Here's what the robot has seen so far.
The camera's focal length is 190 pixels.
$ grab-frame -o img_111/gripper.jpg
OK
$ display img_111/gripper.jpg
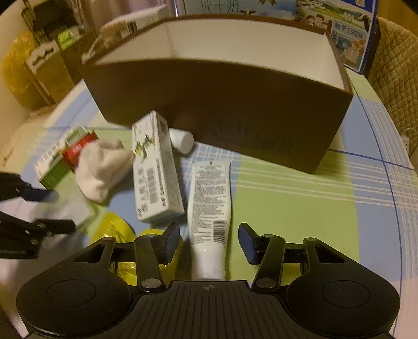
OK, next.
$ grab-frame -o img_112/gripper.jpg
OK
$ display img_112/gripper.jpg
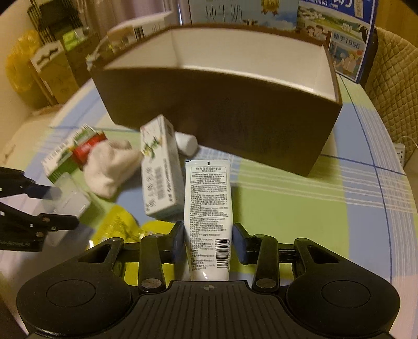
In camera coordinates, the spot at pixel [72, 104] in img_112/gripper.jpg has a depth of forty-one centimetres.
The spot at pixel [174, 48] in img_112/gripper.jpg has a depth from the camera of thirty-nine centimetres.
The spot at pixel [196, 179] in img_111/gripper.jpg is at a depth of twenty-two centimetres.
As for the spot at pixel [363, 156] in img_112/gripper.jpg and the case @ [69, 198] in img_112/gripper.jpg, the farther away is the spot at pixel [363, 156] in img_112/gripper.jpg.
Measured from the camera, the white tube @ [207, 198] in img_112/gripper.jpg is fifteen centimetres away.
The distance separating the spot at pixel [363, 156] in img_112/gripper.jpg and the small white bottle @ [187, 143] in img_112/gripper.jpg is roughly twenty-eight centimetres.
